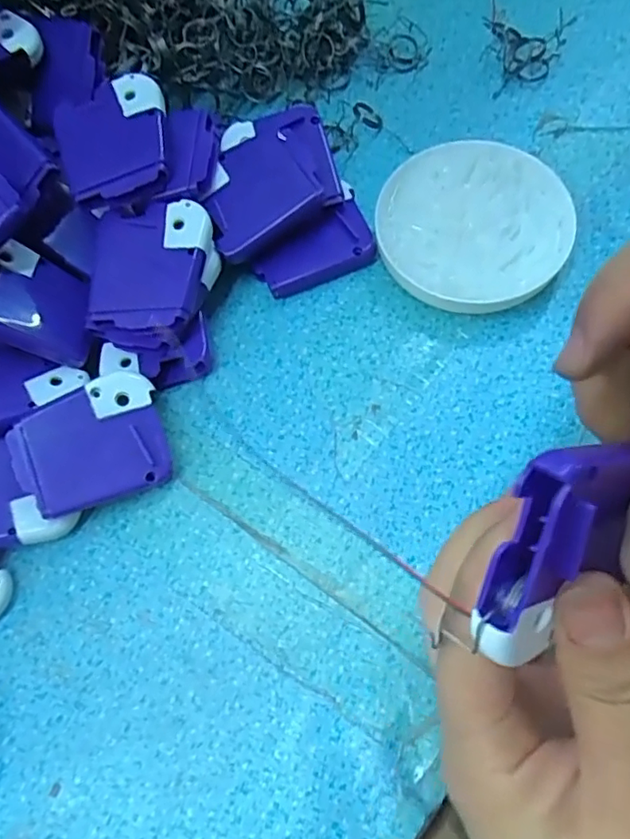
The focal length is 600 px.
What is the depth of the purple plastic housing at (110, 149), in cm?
27.6
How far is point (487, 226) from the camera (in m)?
0.279
